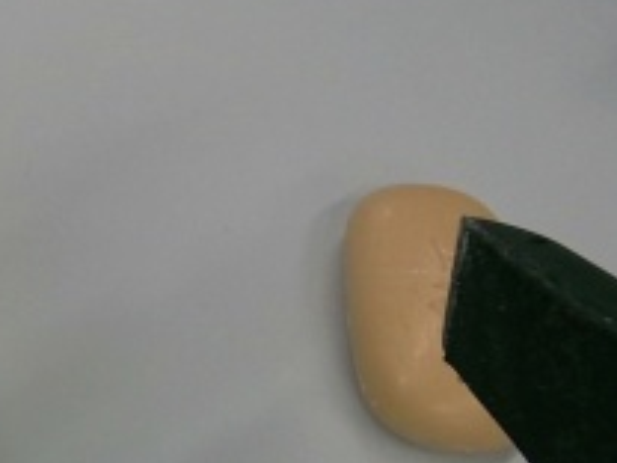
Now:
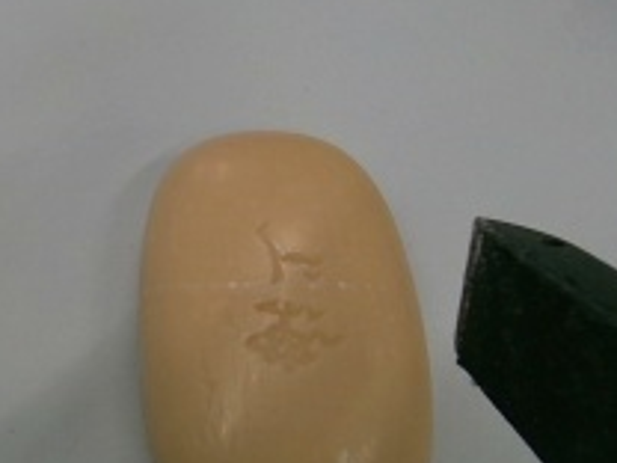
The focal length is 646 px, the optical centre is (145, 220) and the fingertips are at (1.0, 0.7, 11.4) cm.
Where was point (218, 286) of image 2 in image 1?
[405, 271]
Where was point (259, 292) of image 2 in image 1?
[433, 276]
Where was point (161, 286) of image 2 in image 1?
[365, 270]
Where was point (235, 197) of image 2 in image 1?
[411, 221]
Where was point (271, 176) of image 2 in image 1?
[434, 209]
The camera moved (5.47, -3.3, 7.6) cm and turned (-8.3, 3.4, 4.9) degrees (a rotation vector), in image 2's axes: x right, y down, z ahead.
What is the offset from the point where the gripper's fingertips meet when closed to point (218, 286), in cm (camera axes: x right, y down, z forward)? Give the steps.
Match in image 1: (405, 271)
Lens distortion: small
Corrected for the turn = (405, 271) rotated by (8.3, -3.4, -4.9) degrees = (361, 157)
Disparity in x = 361 − 218 = 143 px
Pixels from centre = 361 − 145 = 216 px
Depth = (focal length × move right − pixels from centre × move ahead) ÷ disparity = (646 × 5.47 − 216 × 7.6) ÷ 143 = (3533.62 − 1641.6) ÷ 143 = 1892.02 ÷ 143 = 13.2 cm
Right of the camera = (x − centre x) × depth ÷ focal length = (218 − 145) × 13.2 ÷ 646 = 1.5 cm
Down from the camera = (y − centre y) × depth ÷ focal length = (286 − 220) × 13.2 ÷ 646 = 1.3 cm
From the fingertips = (right, down, depth) − fingertips = (1.5, 1.3, 13.2) − (1.0, 0.7, 11.4) = (0.5, 0.6, 1.8) cm
Between the fingers? no
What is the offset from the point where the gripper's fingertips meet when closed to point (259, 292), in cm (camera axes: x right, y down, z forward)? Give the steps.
Match in image 1: (433, 276)
Lens distortion: small
Corrected for the turn = (433, 276) rotated by (8.3, -3.4, -4.9) degrees = (388, 159)
Disparity in y = 159 − 292 = -133 px
Pixels from centre = 159 − 220 = -61 px
Depth = (focal length × move down − pixels from centre × move ahead) ÷ disparity = (646 × (-3.3) − (-61) × 7.6) ÷ (-133) = (-2131.8 − (-463.6)) ÷ (-133) = -1668.2 ÷ (-133) = 12.5 cm
Right of the camera = (x − centre x) × depth ÷ focal length = (259 − 145) × 12.5 ÷ 646 = 2.2 cm
Down from the camera = (y − centre y) × depth ÷ focal length = (292 − 220) × 12.5 ÷ 646 = 1.4 cm
From the fingertips = (right, down, depth) − fingertips = (2.2, 1.4, 12.5) − (1.0, 0.7, 11.4) = (1.2, 0.7, 1.1) cm
Between the fingers? maybe
